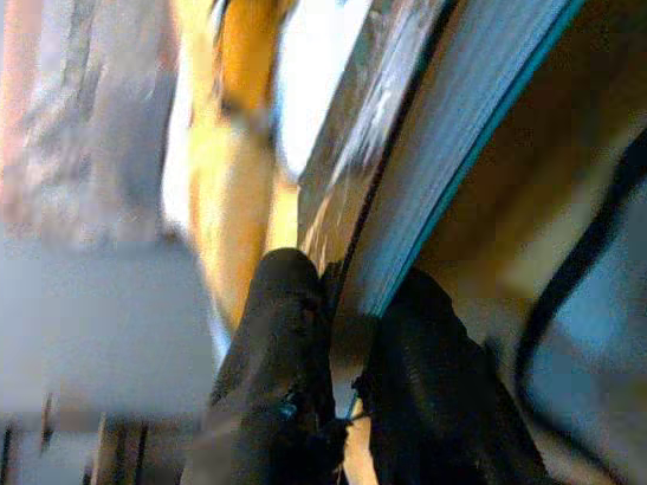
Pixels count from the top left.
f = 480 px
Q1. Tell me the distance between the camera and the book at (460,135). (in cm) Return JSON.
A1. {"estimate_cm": 6.1}

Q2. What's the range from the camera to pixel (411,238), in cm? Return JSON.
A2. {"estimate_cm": 6.8}

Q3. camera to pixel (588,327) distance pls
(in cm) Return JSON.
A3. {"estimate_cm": 8.0}

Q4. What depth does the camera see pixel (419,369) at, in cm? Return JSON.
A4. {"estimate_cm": 6.6}

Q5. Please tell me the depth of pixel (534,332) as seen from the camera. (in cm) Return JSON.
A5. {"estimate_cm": 8.3}

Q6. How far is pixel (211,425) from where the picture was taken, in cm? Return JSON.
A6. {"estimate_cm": 6.2}

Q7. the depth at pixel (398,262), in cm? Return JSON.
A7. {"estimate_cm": 7.0}

